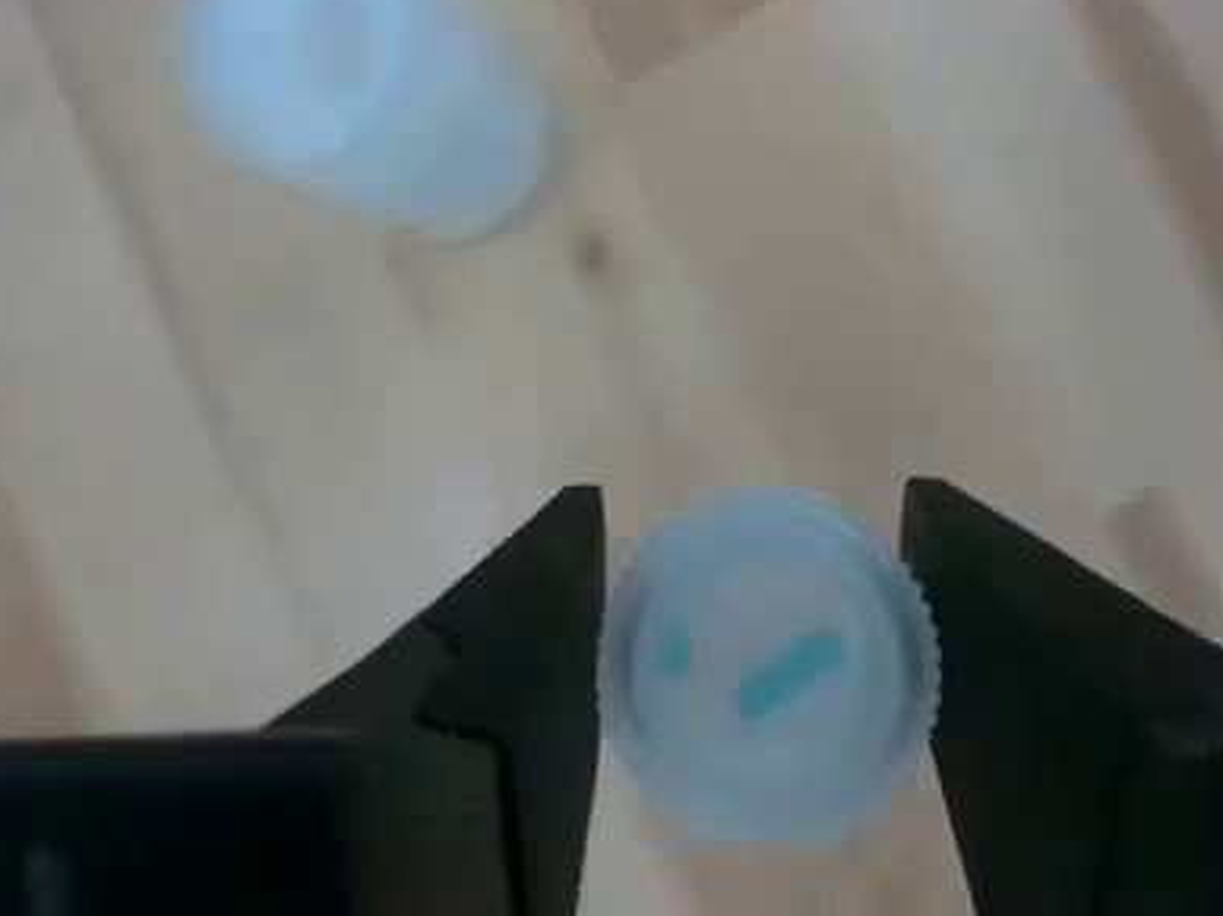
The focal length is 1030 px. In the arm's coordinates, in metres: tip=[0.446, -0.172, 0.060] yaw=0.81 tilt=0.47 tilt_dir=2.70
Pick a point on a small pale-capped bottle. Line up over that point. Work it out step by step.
Small pale-capped bottle: pixel (766, 664)
Spot straight below the gripper: (743, 539)
Error right in the image ≈ 0.003 m
Error up in the image ≈ -0.009 m
Image right, in the arm's axes = (cos(yaw), sin(yaw)) = (cos(0.81), sin(0.81)) = (0.689, 0.724)
Image up, in the arm's axes = (-sin(yaw), cos(yaw)) = (-0.724, 0.689)
Move = error right × image right + error up × image up = 0.003 × (0.689, 0.724) + (-0.009) × (-0.724, 0.689) = (0.009, -0.004) m
Goal = tip + move = (0.446, -0.172) + (0.009, -0.004) = (0.455, -0.176) m
Length of the move = √(0.009² + (-0.004)²) = 0.010 m
Already lined up (within 0.02 m)? 0.010 < 0.02, so yes
